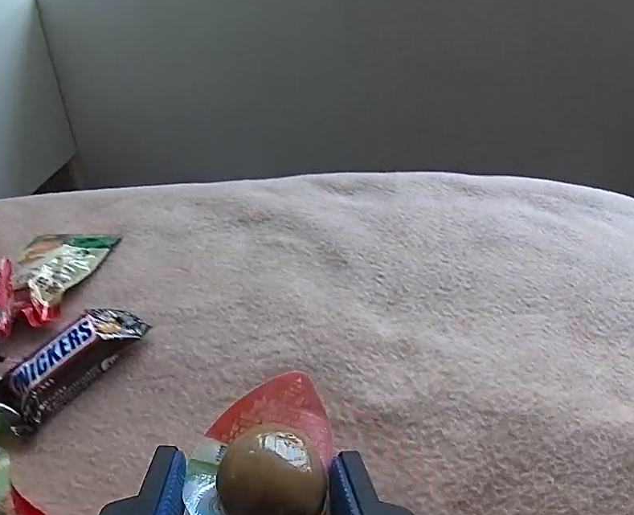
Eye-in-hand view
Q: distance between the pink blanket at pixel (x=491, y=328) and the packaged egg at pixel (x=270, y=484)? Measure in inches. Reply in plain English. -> The distance separating the pink blanket at pixel (x=491, y=328) and the packaged egg at pixel (x=270, y=484) is roughly 6.7 inches.
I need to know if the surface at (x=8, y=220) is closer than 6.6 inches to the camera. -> no
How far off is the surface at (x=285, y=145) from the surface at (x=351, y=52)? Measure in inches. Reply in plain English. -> The estimated distance from the surface at (x=285, y=145) to the surface at (x=351, y=52) is 7.3 inches.
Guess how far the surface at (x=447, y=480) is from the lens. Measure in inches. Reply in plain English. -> Looking through the camera, the surface at (x=447, y=480) is about 6.6 inches away.
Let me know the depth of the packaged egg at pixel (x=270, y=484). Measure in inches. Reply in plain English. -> Along the camera's viewing axis, the packaged egg at pixel (x=270, y=484) is 3.7 inches out.
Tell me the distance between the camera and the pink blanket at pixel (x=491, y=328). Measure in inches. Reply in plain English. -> The distance between the lens and the pink blanket at pixel (x=491, y=328) is 9.2 inches.
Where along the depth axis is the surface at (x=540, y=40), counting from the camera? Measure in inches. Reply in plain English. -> The camera's distance to the surface at (x=540, y=40) comes out to 24.2 inches.
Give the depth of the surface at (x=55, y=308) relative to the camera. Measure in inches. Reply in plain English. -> The depth of the surface at (x=55, y=308) is 10.1 inches.
